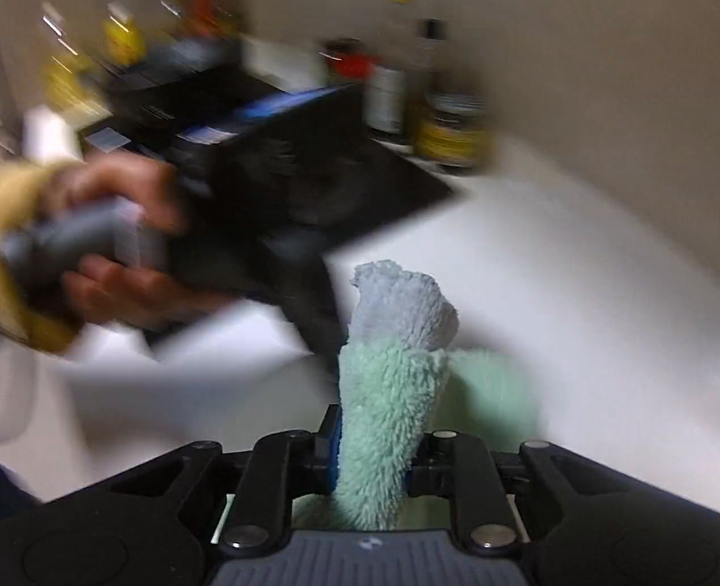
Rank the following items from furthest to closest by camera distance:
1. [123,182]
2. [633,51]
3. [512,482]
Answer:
1. [633,51]
2. [123,182]
3. [512,482]

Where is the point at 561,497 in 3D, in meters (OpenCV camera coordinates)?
(0.035, 0.035, 0.062)

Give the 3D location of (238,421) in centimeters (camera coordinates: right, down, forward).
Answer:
(-9.3, 9.6, 30.1)

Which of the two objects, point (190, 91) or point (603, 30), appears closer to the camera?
point (603, 30)

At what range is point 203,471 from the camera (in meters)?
0.075

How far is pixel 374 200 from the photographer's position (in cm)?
48.9

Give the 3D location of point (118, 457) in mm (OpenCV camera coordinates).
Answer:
(-190, 126, 274)

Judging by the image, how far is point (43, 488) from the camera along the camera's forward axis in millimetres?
249

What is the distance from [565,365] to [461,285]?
0.126 meters

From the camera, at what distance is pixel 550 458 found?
79mm

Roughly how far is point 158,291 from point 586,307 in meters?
0.383

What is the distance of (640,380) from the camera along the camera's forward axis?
32.5 centimetres

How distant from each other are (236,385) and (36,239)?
0.201 metres

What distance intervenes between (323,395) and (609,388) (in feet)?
0.821

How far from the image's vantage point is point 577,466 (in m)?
0.073

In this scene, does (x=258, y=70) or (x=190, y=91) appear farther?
(x=258, y=70)

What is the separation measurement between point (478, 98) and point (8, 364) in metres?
0.653

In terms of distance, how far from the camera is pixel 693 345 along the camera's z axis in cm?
34.8

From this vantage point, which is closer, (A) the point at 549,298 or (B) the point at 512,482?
(B) the point at 512,482

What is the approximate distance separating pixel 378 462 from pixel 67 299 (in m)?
0.169

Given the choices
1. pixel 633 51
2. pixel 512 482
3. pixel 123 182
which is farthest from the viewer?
pixel 633 51

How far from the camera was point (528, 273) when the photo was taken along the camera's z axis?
0.418 meters

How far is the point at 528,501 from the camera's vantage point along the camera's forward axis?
74 mm
